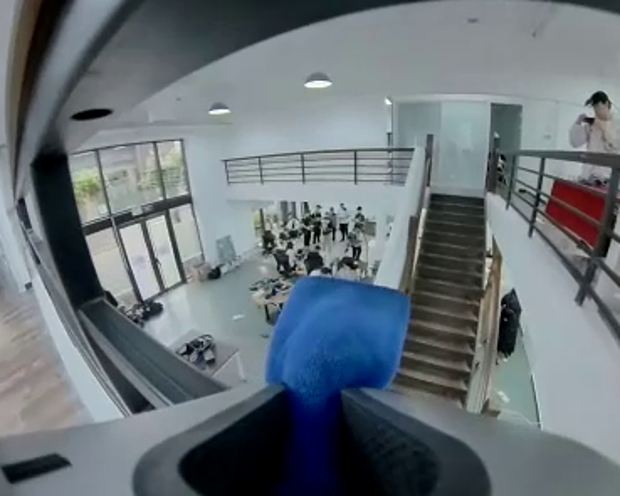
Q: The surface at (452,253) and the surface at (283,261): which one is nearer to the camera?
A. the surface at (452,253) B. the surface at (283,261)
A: A
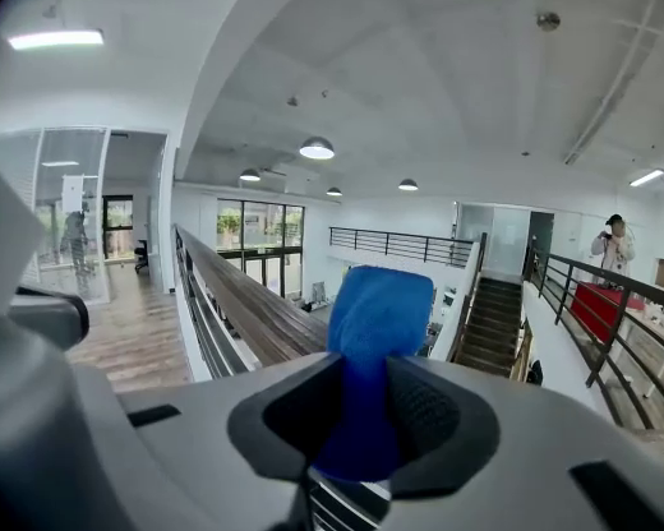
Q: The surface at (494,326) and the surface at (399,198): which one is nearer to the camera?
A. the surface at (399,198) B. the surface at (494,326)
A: B
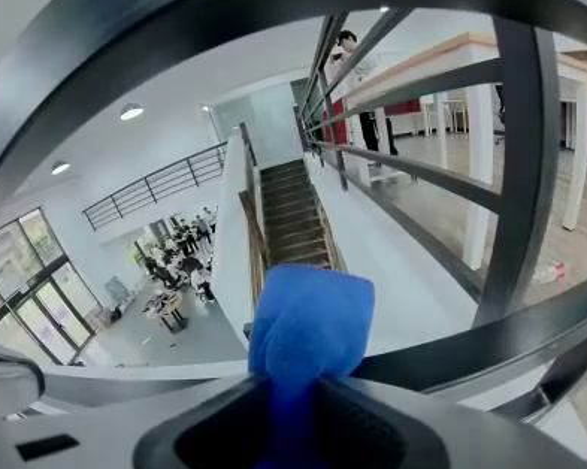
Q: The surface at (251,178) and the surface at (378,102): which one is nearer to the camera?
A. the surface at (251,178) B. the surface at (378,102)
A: B
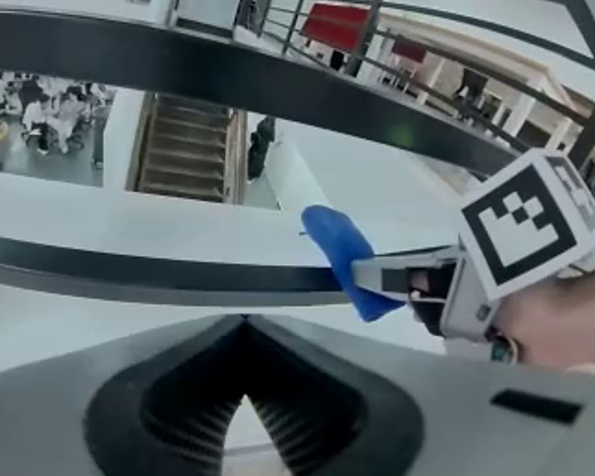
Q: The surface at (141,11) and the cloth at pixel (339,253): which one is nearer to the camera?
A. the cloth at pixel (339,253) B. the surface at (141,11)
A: A
